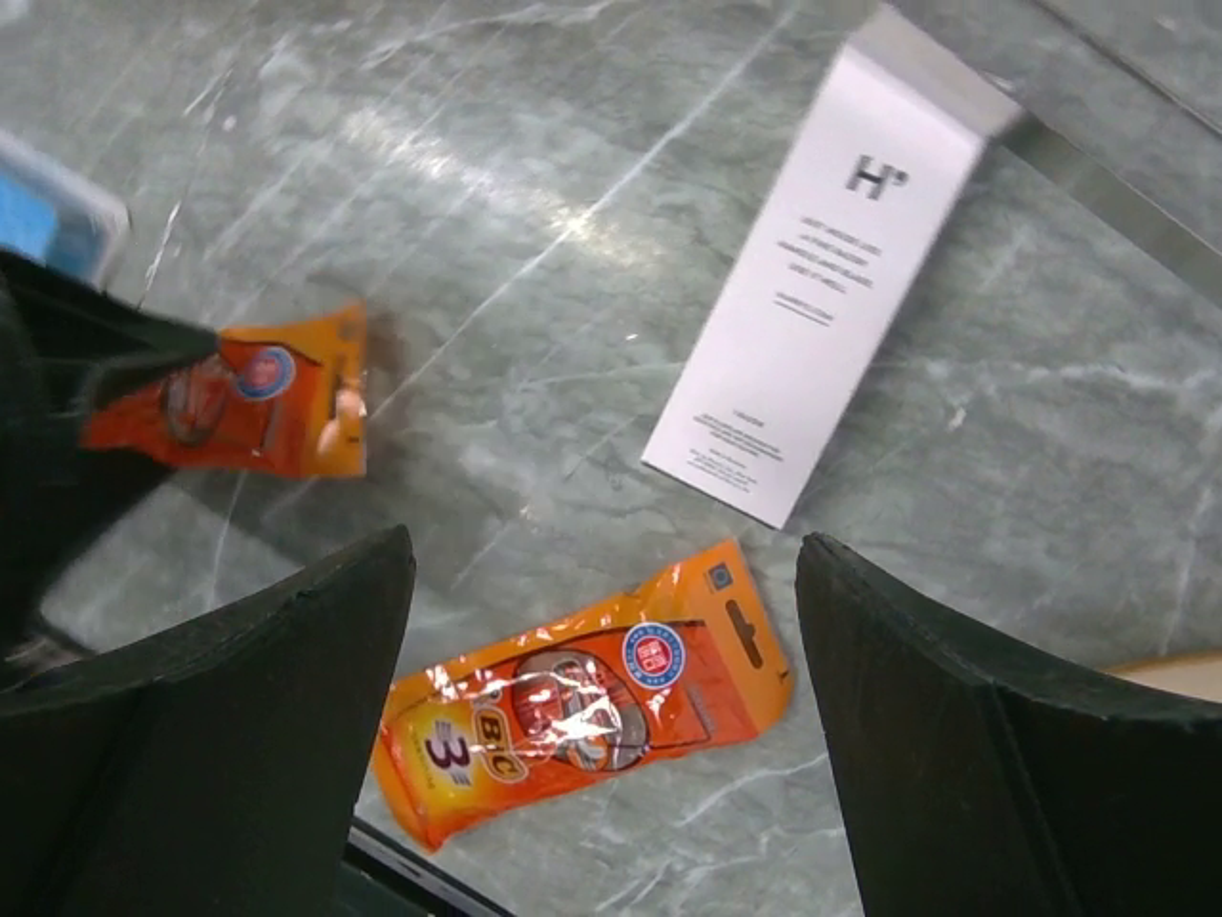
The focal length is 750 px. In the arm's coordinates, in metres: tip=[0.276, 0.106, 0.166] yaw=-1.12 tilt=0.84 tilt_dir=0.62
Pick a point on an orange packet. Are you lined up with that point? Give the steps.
Orange packet: pixel (669, 669)
Where the gripper would land if it went straight down: (677, 487)
Offset right in the image ≈ -0.004 m
Offset up in the image ≈ -0.070 m
Image right, in the arm's axes = (cos(yaw), sin(yaw)) = (cos(-1.12), sin(-1.12)) = (0.436, -0.900)
Image up, in the arm's axes = (-sin(yaw), cos(yaw)) = (0.900, 0.436)
Move = offset right × image right + offset up × image up = -0.004 × (0.436, -0.900) + (-0.070) × (0.900, 0.436) = (-0.065, -0.027) m
Target = tip + move = (0.276, 0.106) + (-0.065, -0.027) = (0.211, 0.079) m
Distance to move = √((-0.065)² + (-0.027)²) = 0.070 m
Lined up (within 0.02 m)? 0.070 ≥ 0.02, so no
